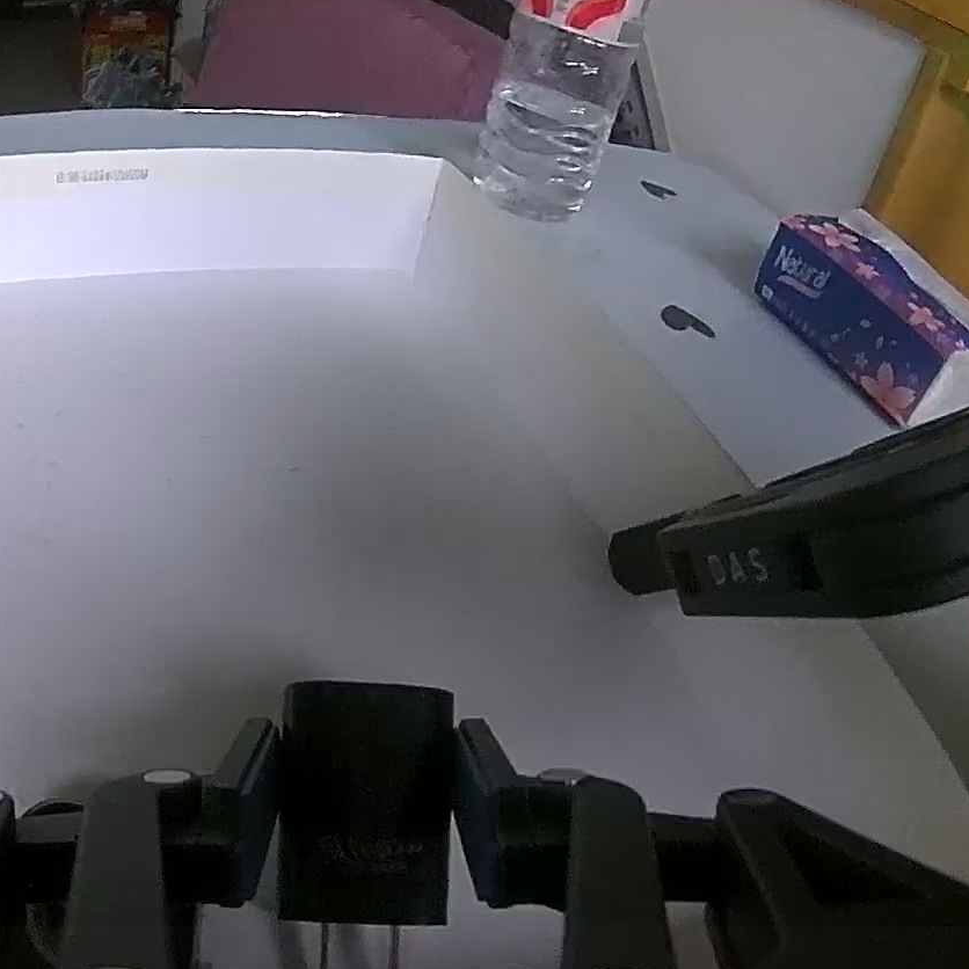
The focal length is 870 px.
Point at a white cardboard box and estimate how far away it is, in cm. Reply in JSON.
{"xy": [92, 239], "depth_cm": 28.8}
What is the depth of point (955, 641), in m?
0.248
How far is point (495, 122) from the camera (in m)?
0.391
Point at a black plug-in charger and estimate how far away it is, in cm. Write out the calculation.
Location: (366, 807)
Edge pixels: (358, 923), (372, 683)
Span in the image = sqrt((372 - 358)**2 + (923 - 683)**2) = 240 px
Physical span ~ 4.0 cm
Distance = focal length * physical span / span in the image = 870 * 4.0 / 240 = 14.5 cm
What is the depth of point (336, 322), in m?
0.301
